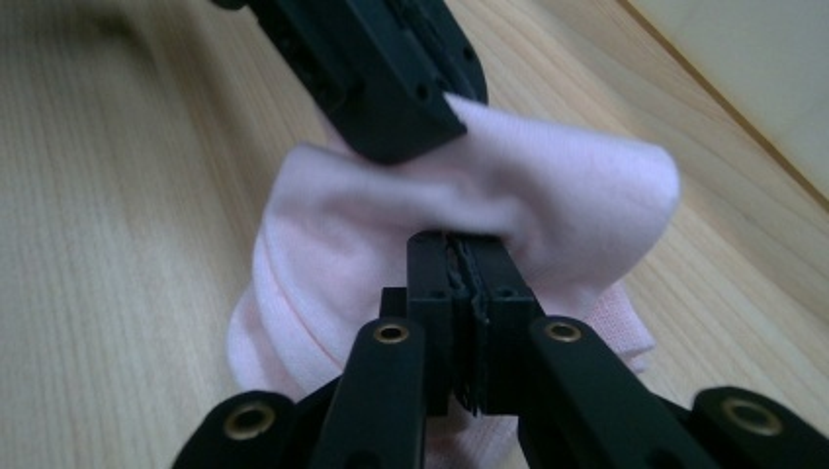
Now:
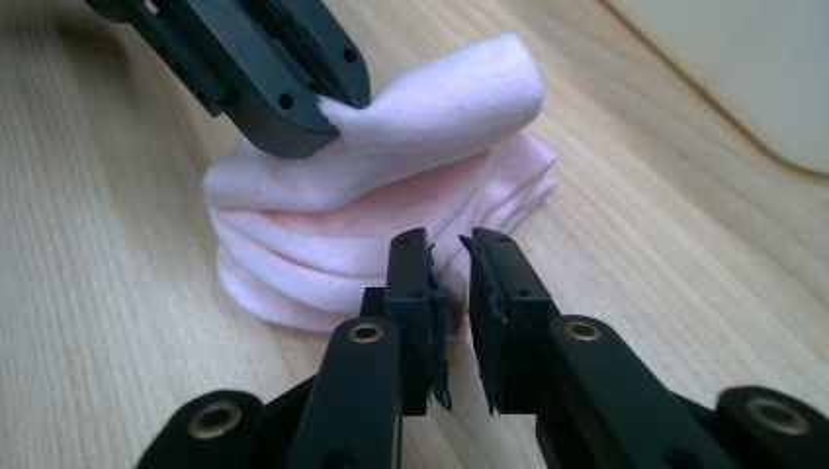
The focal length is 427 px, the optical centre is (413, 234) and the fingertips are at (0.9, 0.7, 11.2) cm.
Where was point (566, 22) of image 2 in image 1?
[621, 59]
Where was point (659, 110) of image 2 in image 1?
[723, 165]
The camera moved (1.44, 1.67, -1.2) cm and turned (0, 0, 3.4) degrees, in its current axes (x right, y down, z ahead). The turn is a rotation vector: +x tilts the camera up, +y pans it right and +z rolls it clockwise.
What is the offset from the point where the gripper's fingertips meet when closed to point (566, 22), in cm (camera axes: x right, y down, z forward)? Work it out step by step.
In image 1: (621, 59)
Lens distortion: small
Without the rotation = (621, 59) rotated by (0, 0, -3.4) degrees = (610, 47)
Parallax in x = 610 - 566 = 44 px
Pixels from centre = 610 - 413 = 197 px
Depth = (focal length * move right - pixels from centre * move ahead) / parallax = (427 * 1.44 - 197 * (-1.2)) / 44 = (614.88 - (-236.4)) / 44 = 851.28 / 44 = 19.3 cm
Right of the camera = (x - centre x) * depth / focal length = (566 - 413) * 19.3 / 427 = 6.9 cm
Down from the camera = (y - centre y) * depth / focal length = (22 - 234) * 19.3 / 427 = -9.6 cm
Offset = (right, down, depth) - fingertips = (6.9, -9.6, 19.3) - (0.9, 0.7, 11.2) = (6.0, -10.3, 8.1) cm
If I closed now, would that point be between the fingertips? no
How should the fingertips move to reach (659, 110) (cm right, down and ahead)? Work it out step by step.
In image 1: (723, 165)
Lens distortion: small
Without the rotation = (723, 165) rotated by (0, 0, -3.4) degrees = (718, 147)
Parallax in x = 718 - 659 = 59 px
Pixels from centre = 718 - 413 = 305 px
Depth = (focal length * move right - pixels from centre * move ahead) / parallax = (427 * 1.44 - 305 * (-1.2)) / 59 = (614.88 - (-366)) / 59 = 980.88 / 59 = 16.6 cm
Right of the camera: about 9.7 cm
Down from the camera: about -4.9 cm
Offset = (right, down, depth) - fingertips = (9.7, -4.9, 16.6) - (0.9, 0.7, 11.2) = (8.8, -5.6, 5.4) cm
If I closed now, would that point be between the fingertips? no
